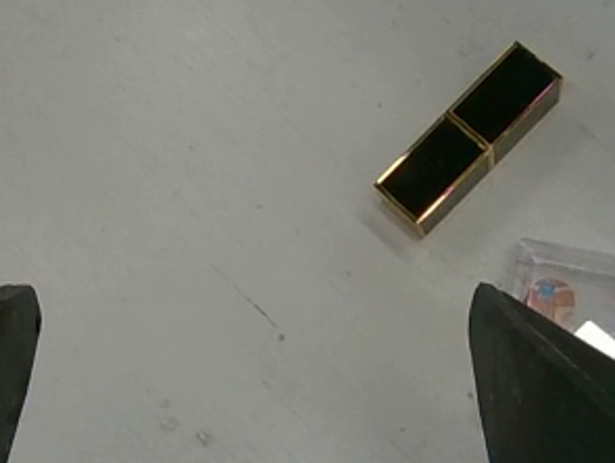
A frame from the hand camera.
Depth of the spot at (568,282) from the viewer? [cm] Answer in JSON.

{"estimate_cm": 29.2}

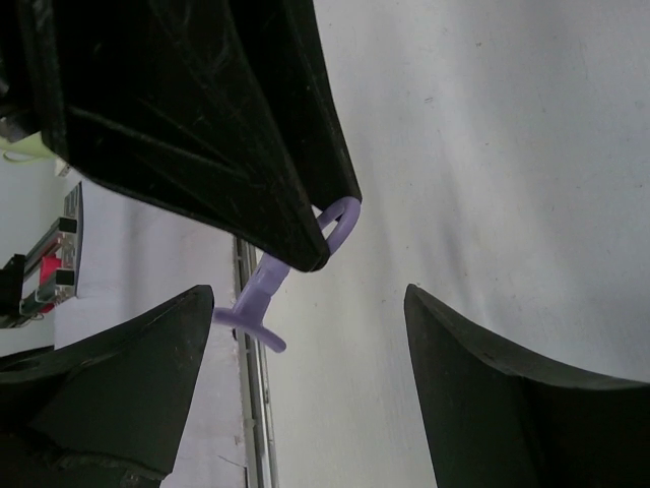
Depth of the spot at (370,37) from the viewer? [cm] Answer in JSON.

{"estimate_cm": 32.2}

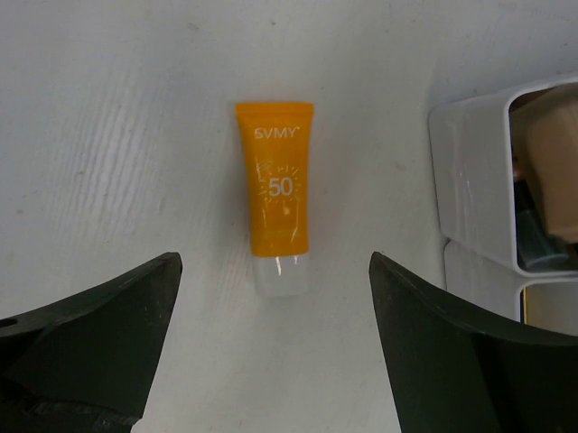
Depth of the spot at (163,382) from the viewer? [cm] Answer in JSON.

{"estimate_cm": 24.2}

